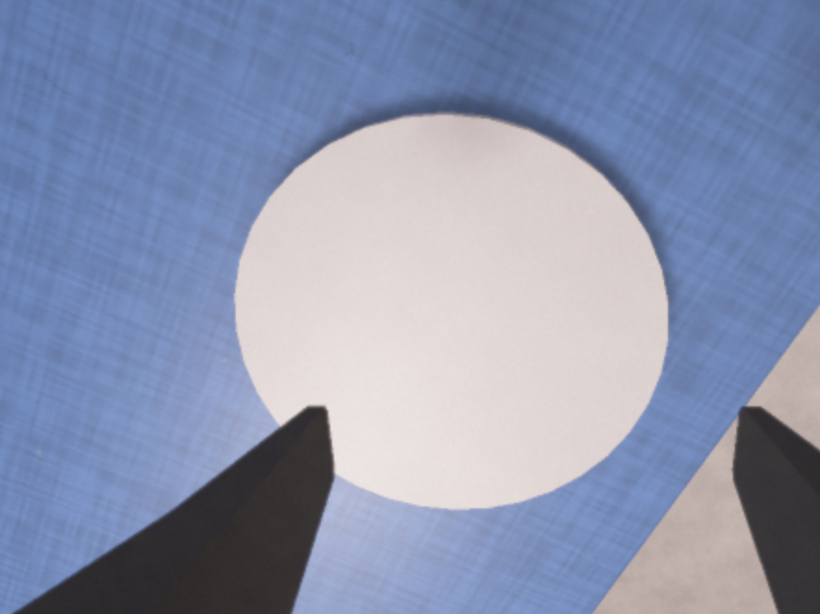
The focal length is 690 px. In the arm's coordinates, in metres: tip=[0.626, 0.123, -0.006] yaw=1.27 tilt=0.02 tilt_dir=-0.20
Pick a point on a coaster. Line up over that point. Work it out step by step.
Coaster: pixel (453, 308)
Spot straight below the gripper: (529, 304)
Error right in the picture ≈ -0.017 m
Error up in the picture ≈ -0.001 m
Picture right, in the arm's axes = (cos(yaw), sin(yaw)) = (cos(1.27), sin(1.27)) = (0.296, 0.955)
Picture up, in the arm's axes = (-sin(yaw), cos(yaw)) = (-0.955, 0.296)
Move = error right * picture right + error up * picture up = -0.017 * (0.296, 0.955) + (-0.001) * (-0.955, 0.296) = (-0.004, -0.017) m
Target = tip + move = (0.626, 0.123) + (-0.004, -0.017) = (0.622, 0.106) m
Length of the move = sqrt((-0.004)^2 + (-0.017)^2) = 0.017 m
Already lined up (within 0.02 m)? 0.017 < 0.02, so yes
